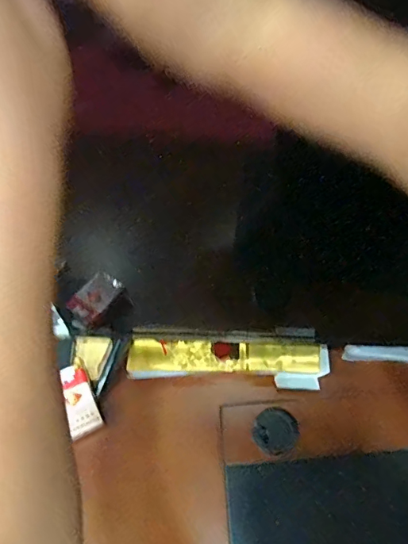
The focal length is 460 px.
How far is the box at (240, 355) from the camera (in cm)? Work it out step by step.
Opposite edges: (127, 359), (329, 359)
Real span ~ 30.1 cm
Apparent span = 329 - 127 = 202 px
Distance = focal length * real span / apparent span = 460 * 30.1 / 202 = 68.5 cm
